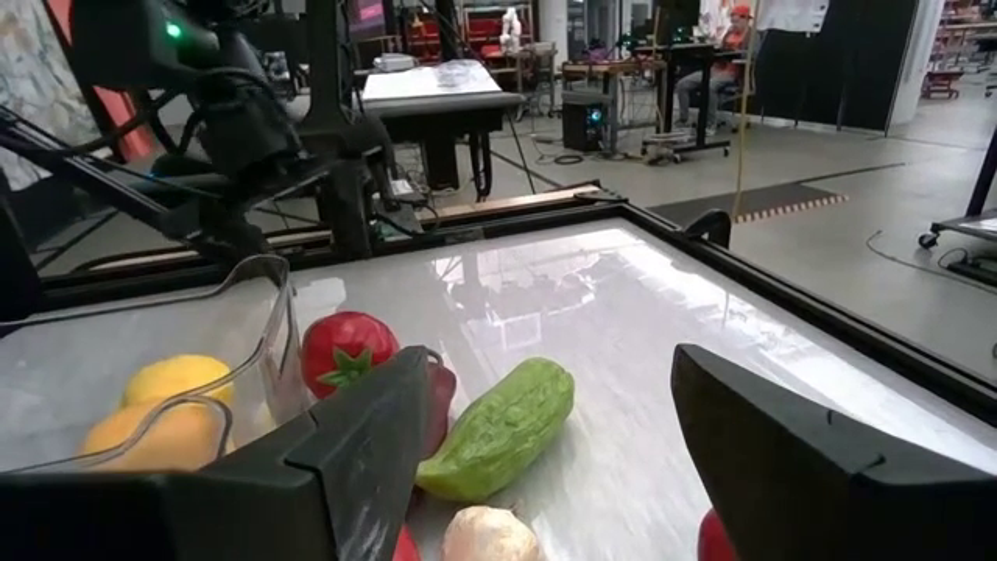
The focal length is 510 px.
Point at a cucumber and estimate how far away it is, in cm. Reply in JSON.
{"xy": [507, 427], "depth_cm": 26.4}
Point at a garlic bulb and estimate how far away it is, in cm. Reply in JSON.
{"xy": [486, 536], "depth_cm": 20.6}
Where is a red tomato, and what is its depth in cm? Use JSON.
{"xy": [351, 343], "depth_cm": 31.7}
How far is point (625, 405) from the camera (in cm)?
34.0
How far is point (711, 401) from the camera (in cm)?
9.0
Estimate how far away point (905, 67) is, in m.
4.230
